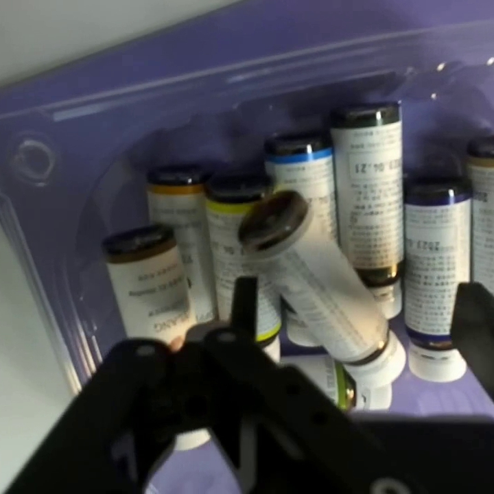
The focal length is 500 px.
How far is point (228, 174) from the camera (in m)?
0.172
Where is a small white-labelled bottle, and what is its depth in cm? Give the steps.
Location: (293, 254)
Endpoints: (297, 312), (355, 272)
Size in the image = √((355 - 297)² + (312 - 272)²) = 70 px
True size ≈ 2.3 cm
Depth = focal length × true size / size in the image = 500 × 2.3 / 70 = 16.4 cm
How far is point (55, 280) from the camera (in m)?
0.205
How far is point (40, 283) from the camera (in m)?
0.206
